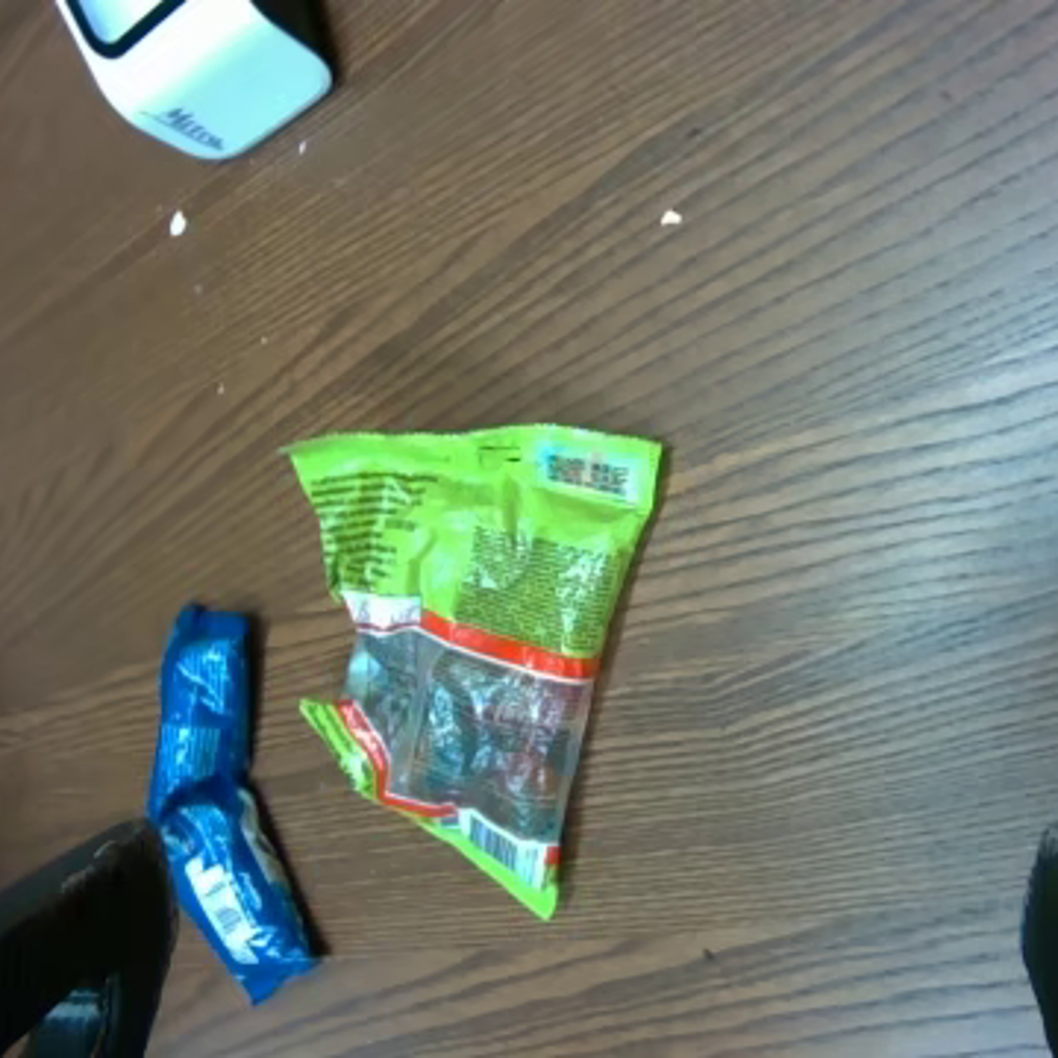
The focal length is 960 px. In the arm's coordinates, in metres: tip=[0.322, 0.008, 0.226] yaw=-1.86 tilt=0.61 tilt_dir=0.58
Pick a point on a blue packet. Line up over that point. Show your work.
Blue packet: pixel (201, 806)
Going straight down, the gripper lands at: (950, 602)
Gap right in the image ~ -0.327 m
Gap up in the image ~ -0.115 m
Image right, in the arm's axes = (cos(yaw), sin(yaw)) = (cos(-1.86), sin(-1.86)) = (-0.285, -0.958)
Image up, in the arm's axes = (-sin(yaw), cos(yaw)) = (0.958, -0.285)
Move = gap right * image right + gap up * image up = -0.327 * (-0.285, -0.958) + (-0.115) * (0.958, -0.285) = (-0.017, 0.346) m
New position = tip + move = (0.322, 0.008) + (-0.017, 0.346) = (0.305, 0.354) m
Length of the move = sqrt((-0.017)**2 + 0.346**2) = 0.346 m
Lined up already (within 0.02 m)? 0.346 >= 0.02, so no
